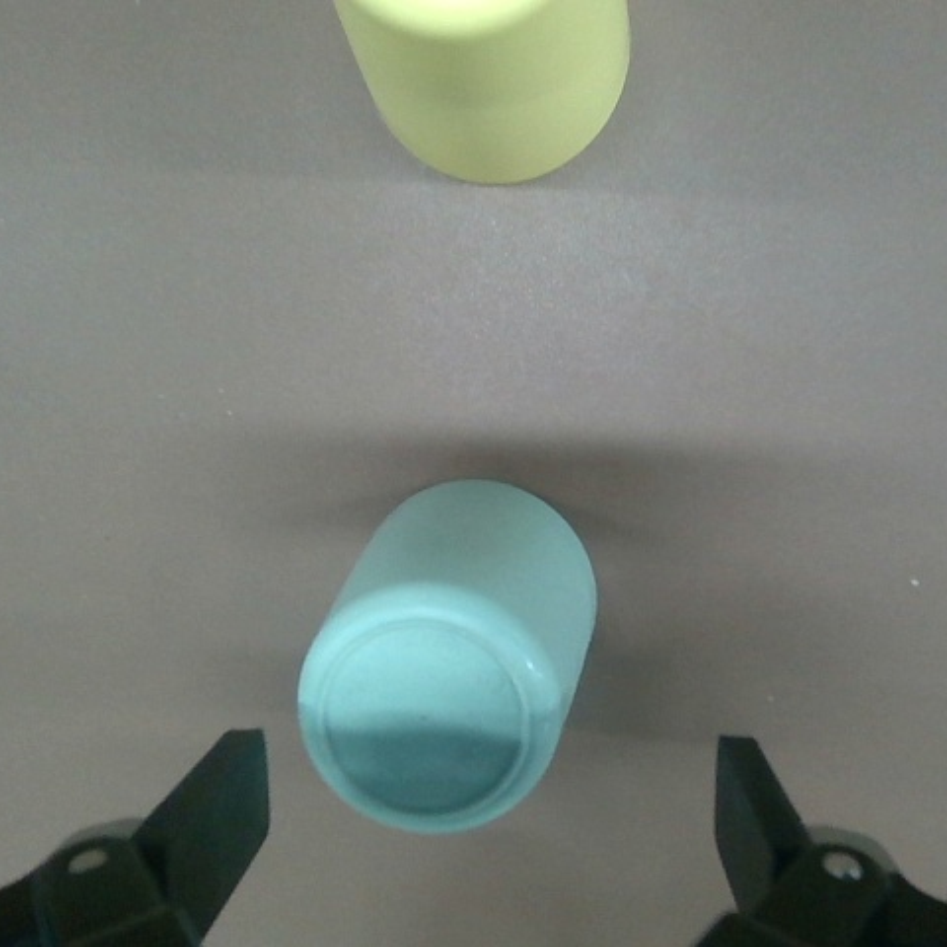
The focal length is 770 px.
If the end effector travels 0.78 cm straight along where it's pointed, does it stop short of the yellow cup?
yes

